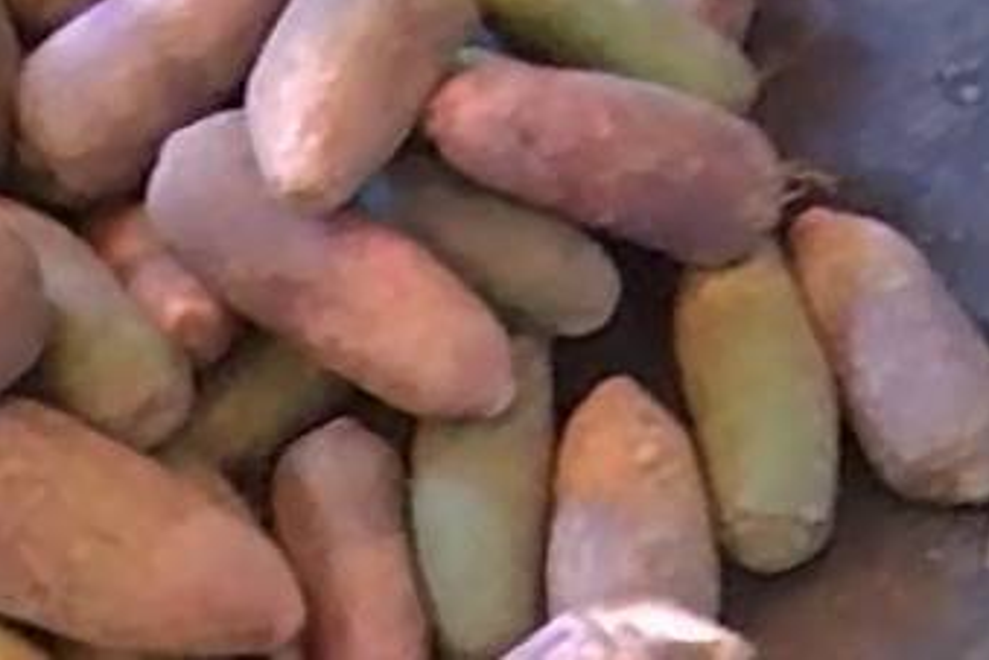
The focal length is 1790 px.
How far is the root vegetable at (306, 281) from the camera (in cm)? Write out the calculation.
Edge pixels: (161, 150), (504, 408)
Real span: about 17.7 cm
Span in the image = sqrt((504 - 161)^2 + (408 - 150)^2) = 429 px
Distance = focal length * real span / span in the image = 1790 * 17.7 / 429 = 73.9 cm
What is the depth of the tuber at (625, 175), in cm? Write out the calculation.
Edge pixels: (443, 84), (780, 215)
Real span: about 15.9 cm
Span in the image = sqrt((780 - 443)^2 + (215 - 84)^2) = 362 px
Distance = focal length * real span / span in the image = 1790 * 15.9 / 362 = 78.6 cm
